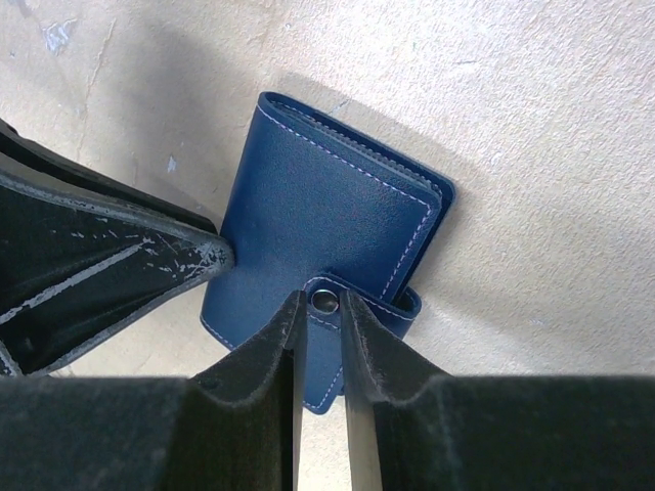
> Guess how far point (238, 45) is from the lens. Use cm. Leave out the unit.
16.5
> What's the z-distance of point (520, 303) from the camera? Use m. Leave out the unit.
0.144
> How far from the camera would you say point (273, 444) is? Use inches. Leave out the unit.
2.5
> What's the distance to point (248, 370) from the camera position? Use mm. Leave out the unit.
81
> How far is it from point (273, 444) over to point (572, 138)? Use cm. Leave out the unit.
11.3
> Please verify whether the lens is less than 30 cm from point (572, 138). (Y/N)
Y
